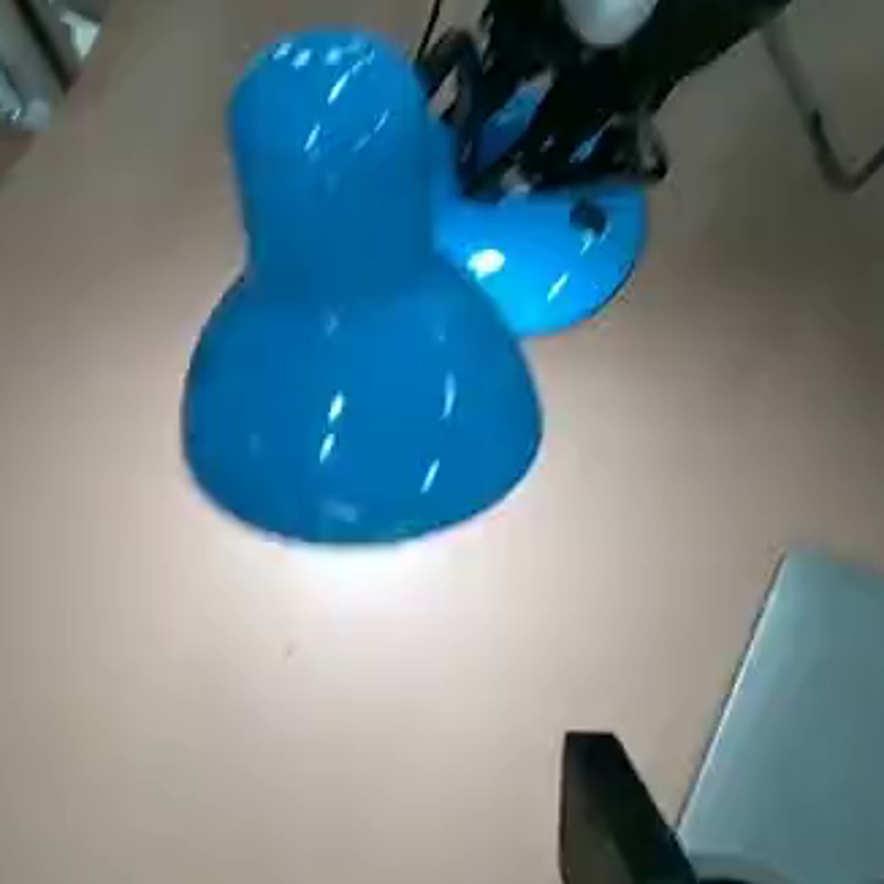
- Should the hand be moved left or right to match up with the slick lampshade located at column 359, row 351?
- Right
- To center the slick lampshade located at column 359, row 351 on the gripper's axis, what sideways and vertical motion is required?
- Right: 18 millimetres, then up: 48 millimetres
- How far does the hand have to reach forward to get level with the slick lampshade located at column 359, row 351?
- 139 millimetres
